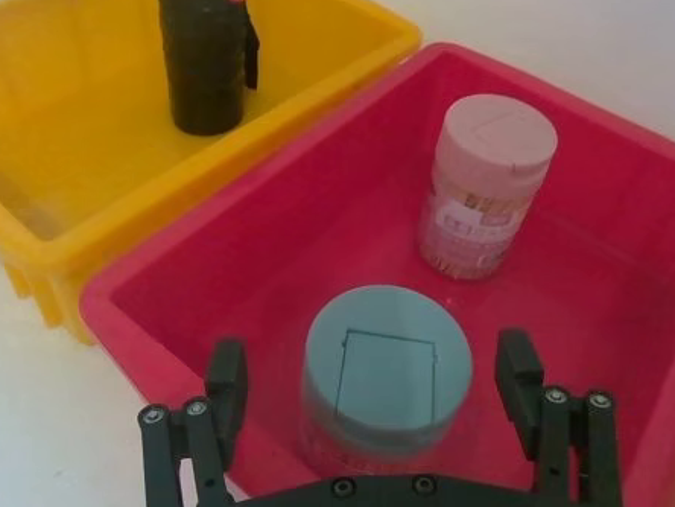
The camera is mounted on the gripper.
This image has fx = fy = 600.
Input: What's the distance to the grey-blue round tub at (386, 373) from the camera position? Tell me briefly.
Output: The grey-blue round tub at (386, 373) has a depth from the camera of 17.4cm.
Input: What's the distance to pixel (554, 55) from the camera position? Tell me briefly.
Output: Pixel (554, 55) has a depth from the camera of 39.0cm.
Input: What's the distance to pixel (119, 212) from the camera position? Tell me briefly.
Output: Pixel (119, 212) has a depth from the camera of 22.1cm.
Input: What's the distance to pixel (283, 8) from the camera position? Tell me briefly.
Output: Pixel (283, 8) has a depth from the camera of 37.3cm.
Input: What's the distance to pixel (149, 361) from the camera position? Tell me briefly.
Output: Pixel (149, 361) has a depth from the camera of 18.5cm.
Input: What's the distance to pixel (256, 175) from the camera position? Tell me briefly.
Output: Pixel (256, 175) has a depth from the camera of 24.3cm.
Input: Does the gap between the lens and pixel (607, 159) exceed 20cm?
Output: Yes.
